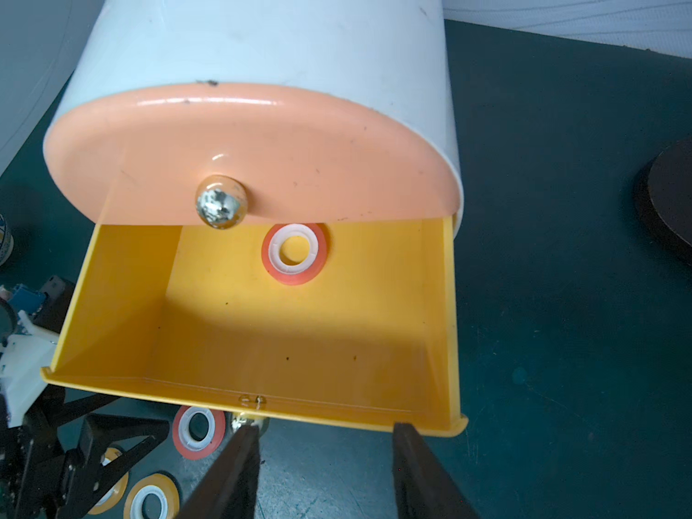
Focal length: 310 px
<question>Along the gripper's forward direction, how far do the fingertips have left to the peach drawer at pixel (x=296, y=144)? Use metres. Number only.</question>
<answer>0.052</answer>
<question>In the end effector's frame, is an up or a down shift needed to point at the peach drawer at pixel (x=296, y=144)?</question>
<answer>up</answer>
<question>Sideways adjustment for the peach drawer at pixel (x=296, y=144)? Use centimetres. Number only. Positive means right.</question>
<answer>-1.1</answer>
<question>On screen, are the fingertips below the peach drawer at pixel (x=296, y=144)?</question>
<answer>yes</answer>
